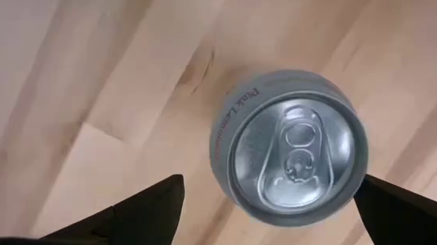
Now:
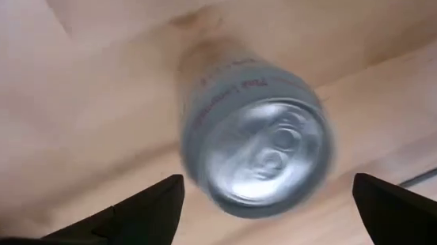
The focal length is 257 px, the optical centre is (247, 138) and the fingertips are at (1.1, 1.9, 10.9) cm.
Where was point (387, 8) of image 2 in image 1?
out of view
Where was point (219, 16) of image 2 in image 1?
[210, 49]
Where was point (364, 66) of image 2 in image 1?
out of view
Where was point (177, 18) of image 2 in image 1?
[182, 77]
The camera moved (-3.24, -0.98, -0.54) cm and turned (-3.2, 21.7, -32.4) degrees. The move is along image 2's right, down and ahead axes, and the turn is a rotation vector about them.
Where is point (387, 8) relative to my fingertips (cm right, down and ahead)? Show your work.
Same point in image 1: out of view, so can't triangulate
Depth by eye ≈ 21.2 cm
Right of the camera ≈ 11.7 cm
Down from the camera ≈ -10.9 cm
From the fingertips = (right, down, depth) - fingertips = (11.7, -10.9, 21.2) - (1.1, 1.9, 10.9) = (10.6, -12.8, 10.3) cm
Between the fingers? no
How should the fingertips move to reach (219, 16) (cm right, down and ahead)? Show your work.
Same point in image 1: (210, 49)
Lens distortion: small
With the camera's turn undone = (210, 49) rotated by (3.2, -21.7, 32.4) degrees = (172, -12)
Disparity in x = 172 - 219 = -47 px
Pixels from centre = 172 - 247 = -75 px
Depth = (focal length · move right - pixels from centre · move ahead) / disparity = (257 · (-3.24) - (-75) · (-0.54)) / (-47) = (-832.68 - 40.5) / (-47) = -873.18 / (-47) = 18.6 cm
Right of the camera = (x - centre x) · depth / focal length = (219 - 247) · 18.6 / 257 = -2.0 cm
Down from the camera = (y - centre y) · depth / focal length = (16 - 138) · 18.6 / 257 = -8.8 cm
From the fingertips = (right, down, depth) - fingertips = (-2.0, -8.8, 18.6) - (1.1, 1.9, 10.9) = (-3.1, -10.7, 7.7) cm
Between the fingers? no
